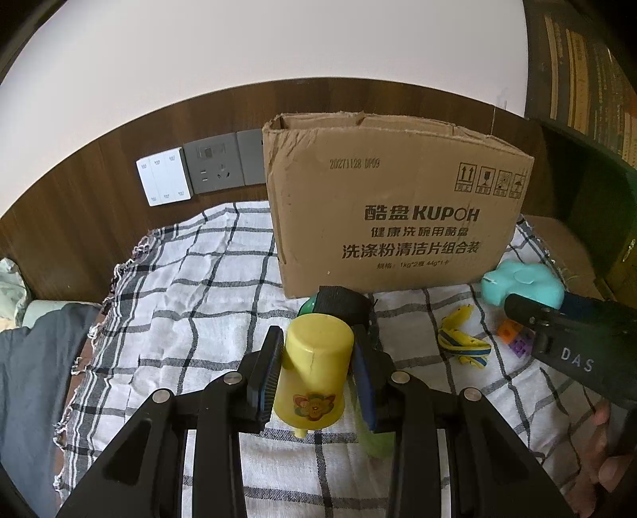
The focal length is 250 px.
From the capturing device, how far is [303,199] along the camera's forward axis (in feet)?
0.528

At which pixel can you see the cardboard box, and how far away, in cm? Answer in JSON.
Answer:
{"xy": [393, 215], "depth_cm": 17.1}

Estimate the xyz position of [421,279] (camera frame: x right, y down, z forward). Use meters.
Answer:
(0.101, 0.008, 0.218)

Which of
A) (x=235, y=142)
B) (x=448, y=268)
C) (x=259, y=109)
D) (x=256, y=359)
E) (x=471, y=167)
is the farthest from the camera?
(x=235, y=142)

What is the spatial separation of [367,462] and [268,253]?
23.5 centimetres

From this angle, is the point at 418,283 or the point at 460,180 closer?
the point at 460,180

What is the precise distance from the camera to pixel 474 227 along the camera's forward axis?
179 millimetres

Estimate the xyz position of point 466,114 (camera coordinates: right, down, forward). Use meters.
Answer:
(0.238, -0.246, 0.271)

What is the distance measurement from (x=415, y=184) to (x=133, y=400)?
286 mm

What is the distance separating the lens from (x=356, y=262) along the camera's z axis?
0.200 meters

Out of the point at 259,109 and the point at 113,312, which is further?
the point at 259,109

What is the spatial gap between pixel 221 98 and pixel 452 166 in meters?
0.298

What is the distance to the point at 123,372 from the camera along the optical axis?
0.177 meters

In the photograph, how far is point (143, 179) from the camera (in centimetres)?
30.5

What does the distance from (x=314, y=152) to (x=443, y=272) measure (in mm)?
163

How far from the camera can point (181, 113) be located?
0.259m

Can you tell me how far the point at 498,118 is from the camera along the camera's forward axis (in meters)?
0.265

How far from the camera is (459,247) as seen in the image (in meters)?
0.193

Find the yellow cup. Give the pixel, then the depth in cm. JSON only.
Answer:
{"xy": [316, 370], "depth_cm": 9.7}
